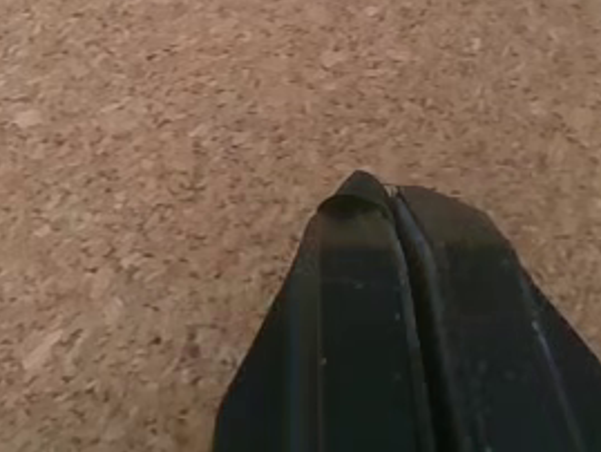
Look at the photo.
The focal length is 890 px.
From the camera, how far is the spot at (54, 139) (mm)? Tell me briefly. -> About 118 mm from the camera.
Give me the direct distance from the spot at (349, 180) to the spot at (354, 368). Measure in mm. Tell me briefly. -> About 44 mm, straight-line.
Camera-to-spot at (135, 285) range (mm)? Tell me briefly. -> Close to 105 mm.
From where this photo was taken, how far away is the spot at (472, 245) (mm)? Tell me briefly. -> Maybe 84 mm.
